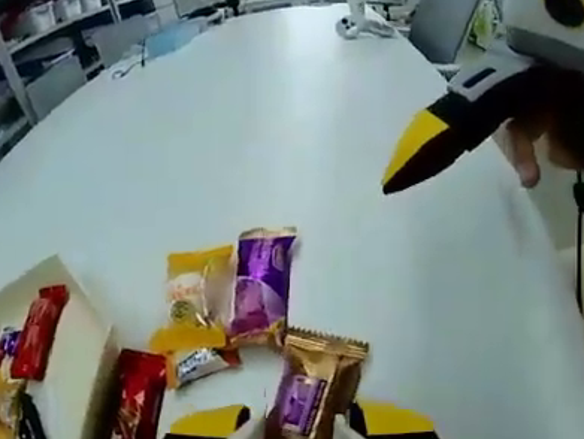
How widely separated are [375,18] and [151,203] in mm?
933

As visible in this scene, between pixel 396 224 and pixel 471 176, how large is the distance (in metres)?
0.092

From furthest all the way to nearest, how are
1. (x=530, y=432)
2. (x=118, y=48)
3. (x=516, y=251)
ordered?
(x=118, y=48) → (x=516, y=251) → (x=530, y=432)

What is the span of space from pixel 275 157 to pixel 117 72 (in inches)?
38.80

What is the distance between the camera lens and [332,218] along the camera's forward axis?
21.8cm

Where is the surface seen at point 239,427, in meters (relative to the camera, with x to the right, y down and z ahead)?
(-0.017, 0.063, 0.081)

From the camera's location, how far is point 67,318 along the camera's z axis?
183 millimetres

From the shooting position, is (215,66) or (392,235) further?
(215,66)

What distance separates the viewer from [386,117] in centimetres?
31.6

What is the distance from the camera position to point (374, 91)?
370 mm

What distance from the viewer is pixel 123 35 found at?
189.7cm

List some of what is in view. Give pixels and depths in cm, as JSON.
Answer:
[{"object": "brown snack packet", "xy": [297, 415], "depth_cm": 11.8}, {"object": "tray", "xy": [73, 356], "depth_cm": 16.0}, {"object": "white table", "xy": [305, 132], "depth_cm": 31.2}]

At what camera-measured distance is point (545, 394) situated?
0.349ft

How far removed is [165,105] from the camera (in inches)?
18.44

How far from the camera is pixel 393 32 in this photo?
2.011 ft

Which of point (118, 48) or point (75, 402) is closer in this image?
point (75, 402)

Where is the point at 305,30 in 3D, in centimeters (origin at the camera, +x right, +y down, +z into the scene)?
(3.4, -52.0, 75.2)

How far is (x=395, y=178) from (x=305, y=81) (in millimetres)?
336
